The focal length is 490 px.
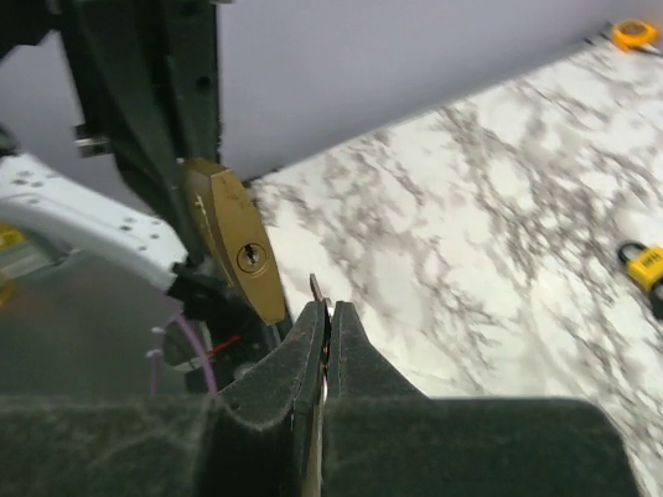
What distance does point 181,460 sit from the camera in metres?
0.033

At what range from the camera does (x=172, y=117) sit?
231mm

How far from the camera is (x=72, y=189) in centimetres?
50.2

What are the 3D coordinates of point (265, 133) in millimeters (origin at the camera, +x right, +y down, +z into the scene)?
(-107, -188, 802)

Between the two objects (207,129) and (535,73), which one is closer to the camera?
(207,129)

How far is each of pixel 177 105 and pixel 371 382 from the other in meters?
0.184

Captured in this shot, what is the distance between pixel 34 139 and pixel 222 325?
38.1cm

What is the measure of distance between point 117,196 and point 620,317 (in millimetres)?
742

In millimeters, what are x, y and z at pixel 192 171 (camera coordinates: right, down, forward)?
(-57, -31, 201)

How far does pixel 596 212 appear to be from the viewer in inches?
24.28

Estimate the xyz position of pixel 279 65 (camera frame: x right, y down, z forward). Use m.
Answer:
(-0.077, -0.273, 0.727)

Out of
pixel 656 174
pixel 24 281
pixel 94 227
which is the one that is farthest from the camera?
pixel 24 281

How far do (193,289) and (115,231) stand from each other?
0.099 meters

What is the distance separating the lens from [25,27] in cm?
28.6

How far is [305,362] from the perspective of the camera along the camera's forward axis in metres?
0.096

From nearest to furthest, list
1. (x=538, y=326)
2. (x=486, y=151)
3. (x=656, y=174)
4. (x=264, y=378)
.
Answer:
(x=264, y=378)
(x=538, y=326)
(x=656, y=174)
(x=486, y=151)

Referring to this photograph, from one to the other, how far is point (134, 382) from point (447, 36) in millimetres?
697

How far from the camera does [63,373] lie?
2.191 feet

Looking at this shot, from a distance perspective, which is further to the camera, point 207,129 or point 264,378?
point 207,129

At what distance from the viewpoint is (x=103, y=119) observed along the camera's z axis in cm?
24.0

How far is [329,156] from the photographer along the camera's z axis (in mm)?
802

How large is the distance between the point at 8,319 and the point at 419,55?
2.510 ft

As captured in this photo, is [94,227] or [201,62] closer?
[201,62]
